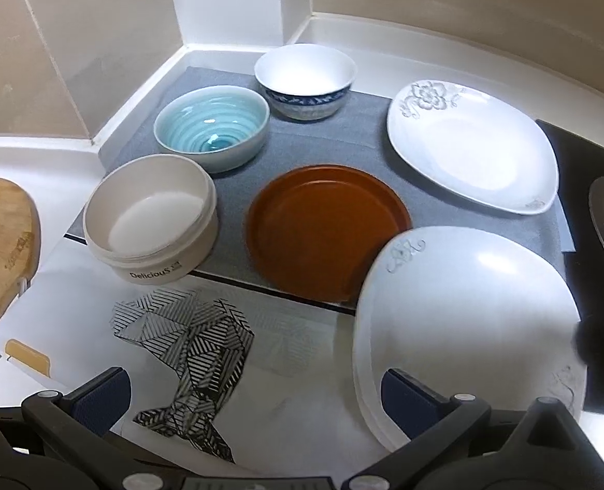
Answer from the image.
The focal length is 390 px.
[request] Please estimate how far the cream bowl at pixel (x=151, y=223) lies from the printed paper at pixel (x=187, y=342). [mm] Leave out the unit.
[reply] 126
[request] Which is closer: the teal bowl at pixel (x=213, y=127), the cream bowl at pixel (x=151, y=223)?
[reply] cream bowl
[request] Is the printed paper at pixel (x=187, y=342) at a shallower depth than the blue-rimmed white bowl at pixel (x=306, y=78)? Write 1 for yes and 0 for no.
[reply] 1
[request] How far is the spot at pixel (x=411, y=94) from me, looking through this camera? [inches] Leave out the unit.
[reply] 17.1
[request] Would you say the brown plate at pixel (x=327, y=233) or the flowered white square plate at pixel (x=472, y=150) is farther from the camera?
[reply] flowered white square plate
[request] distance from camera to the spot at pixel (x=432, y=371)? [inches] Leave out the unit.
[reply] 10.5
